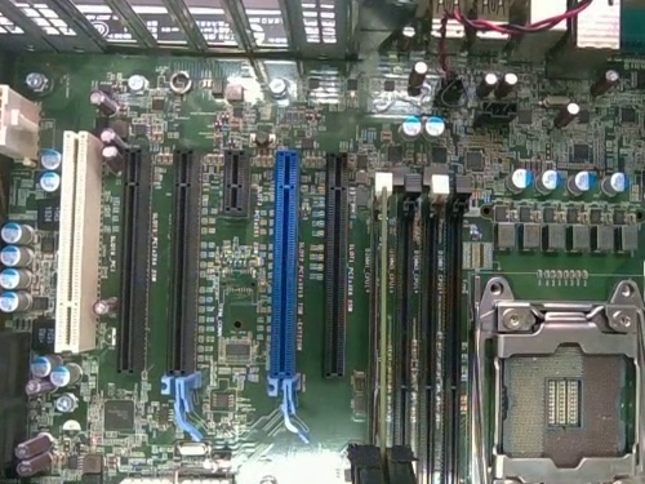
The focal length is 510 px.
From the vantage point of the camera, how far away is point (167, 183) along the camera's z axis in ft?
0.718

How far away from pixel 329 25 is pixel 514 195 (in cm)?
10.1

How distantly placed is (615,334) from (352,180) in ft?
0.417

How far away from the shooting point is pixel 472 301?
208mm

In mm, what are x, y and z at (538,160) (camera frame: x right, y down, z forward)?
(93, -35, 214)

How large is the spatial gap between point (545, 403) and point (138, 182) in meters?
0.191

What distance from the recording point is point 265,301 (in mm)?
213

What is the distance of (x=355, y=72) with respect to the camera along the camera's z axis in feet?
0.724

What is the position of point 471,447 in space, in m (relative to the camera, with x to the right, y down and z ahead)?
(0.061, 0.085, 0.201)

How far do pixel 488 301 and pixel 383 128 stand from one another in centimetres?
8.5

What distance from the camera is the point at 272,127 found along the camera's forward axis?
0.220 meters

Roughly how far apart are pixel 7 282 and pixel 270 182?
0.366ft

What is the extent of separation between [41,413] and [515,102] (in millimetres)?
233

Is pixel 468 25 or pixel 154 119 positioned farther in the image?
pixel 154 119

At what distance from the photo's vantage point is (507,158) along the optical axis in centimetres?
21.4

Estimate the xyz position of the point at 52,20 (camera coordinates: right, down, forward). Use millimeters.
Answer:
(-101, -83, 202)

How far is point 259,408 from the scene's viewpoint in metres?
0.208

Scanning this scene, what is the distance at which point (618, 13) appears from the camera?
18.9cm

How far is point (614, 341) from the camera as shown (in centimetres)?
19.9
